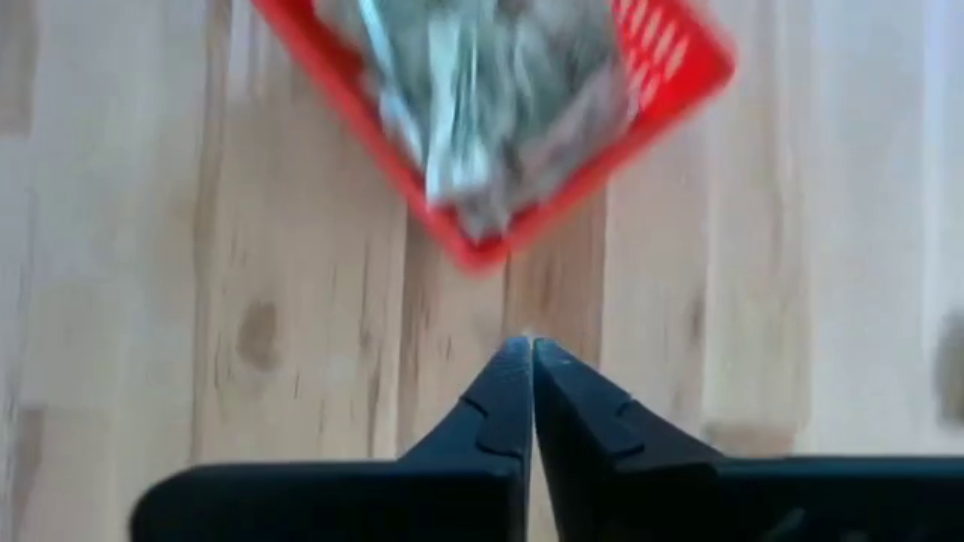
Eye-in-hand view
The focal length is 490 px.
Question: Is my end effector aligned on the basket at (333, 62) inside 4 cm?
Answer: no

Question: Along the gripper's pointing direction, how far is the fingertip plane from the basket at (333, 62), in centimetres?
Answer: roughly 9.8 cm

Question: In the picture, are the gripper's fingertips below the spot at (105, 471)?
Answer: no

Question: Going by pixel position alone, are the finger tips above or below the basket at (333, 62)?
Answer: below

